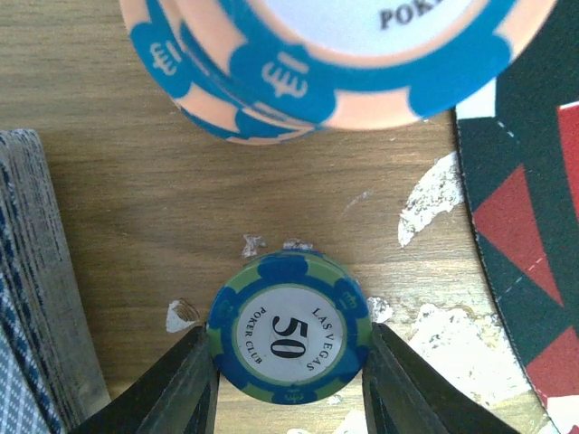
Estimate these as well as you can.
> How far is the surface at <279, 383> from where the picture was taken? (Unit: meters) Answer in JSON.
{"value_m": 0.091}
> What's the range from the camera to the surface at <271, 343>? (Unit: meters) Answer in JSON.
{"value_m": 0.089}
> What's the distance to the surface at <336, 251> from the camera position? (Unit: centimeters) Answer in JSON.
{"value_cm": 9.2}
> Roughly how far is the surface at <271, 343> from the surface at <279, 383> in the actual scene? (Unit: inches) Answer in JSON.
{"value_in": 0.4}
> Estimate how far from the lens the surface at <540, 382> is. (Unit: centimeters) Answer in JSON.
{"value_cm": 9.9}
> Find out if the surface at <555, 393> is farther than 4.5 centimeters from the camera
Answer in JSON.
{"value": true}
